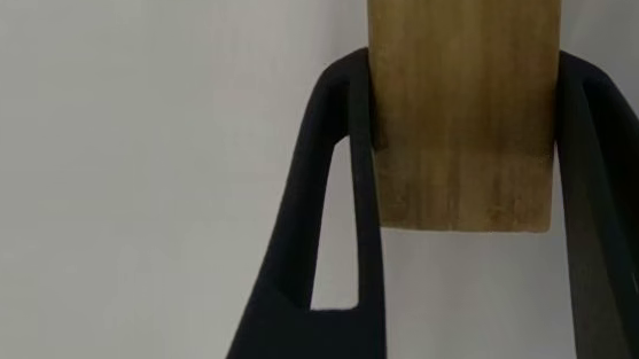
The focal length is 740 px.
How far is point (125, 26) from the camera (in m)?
0.148
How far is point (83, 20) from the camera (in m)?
0.148
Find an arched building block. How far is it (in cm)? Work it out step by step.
Location: (465, 30)
Edge pixels: (368, 40), (559, 40)
Size in pixels = 559 - 368 = 191 px
Real size ≈ 2.8 cm
Distance = focal length × real size / size in pixels = 740 × 2.8 / 191 = 10.8 cm
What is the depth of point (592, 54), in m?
0.146
